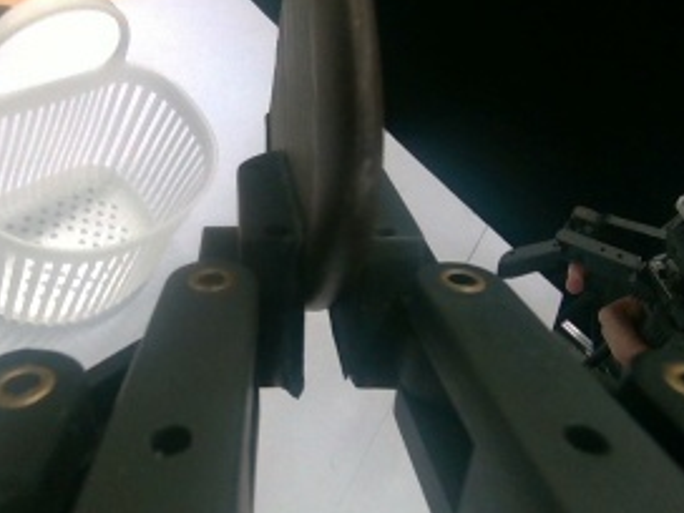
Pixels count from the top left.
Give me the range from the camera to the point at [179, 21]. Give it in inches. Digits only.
18.9

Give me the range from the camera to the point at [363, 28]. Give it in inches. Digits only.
2.9

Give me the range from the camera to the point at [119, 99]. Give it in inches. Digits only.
11.7

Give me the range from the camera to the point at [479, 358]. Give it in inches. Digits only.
2.7

